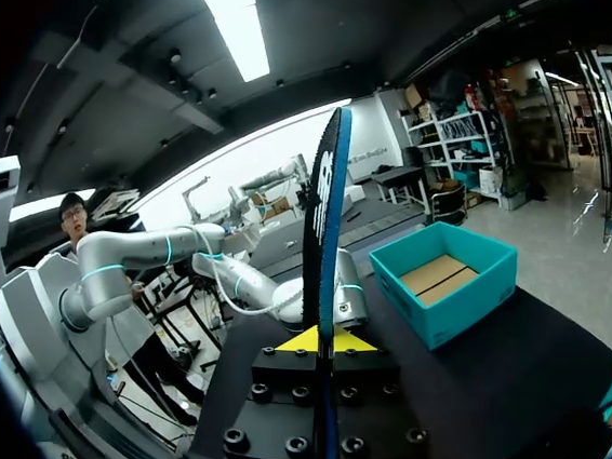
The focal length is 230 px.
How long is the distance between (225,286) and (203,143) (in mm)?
4803

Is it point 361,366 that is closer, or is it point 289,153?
point 361,366

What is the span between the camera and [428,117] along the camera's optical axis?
3528 millimetres

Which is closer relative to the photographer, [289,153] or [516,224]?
[516,224]

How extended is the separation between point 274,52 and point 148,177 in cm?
399.4

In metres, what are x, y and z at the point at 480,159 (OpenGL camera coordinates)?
(2.503, 1.088, -2.485)

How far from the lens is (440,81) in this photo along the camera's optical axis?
2.316 m

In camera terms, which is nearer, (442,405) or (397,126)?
(442,405)

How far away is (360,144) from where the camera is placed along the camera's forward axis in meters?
4.466

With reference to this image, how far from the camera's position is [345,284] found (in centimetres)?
46.6

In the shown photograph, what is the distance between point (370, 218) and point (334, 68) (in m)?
4.184

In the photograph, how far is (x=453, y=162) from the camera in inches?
129.41

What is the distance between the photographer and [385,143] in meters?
4.446

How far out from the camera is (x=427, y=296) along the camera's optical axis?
58.5 cm

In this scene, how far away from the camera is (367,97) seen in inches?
170.54

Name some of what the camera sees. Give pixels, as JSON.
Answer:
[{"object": "insole", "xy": [323, 214]}]

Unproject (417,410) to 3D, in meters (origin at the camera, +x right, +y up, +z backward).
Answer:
(0.202, -0.341, -0.285)

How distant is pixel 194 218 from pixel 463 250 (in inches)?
77.92
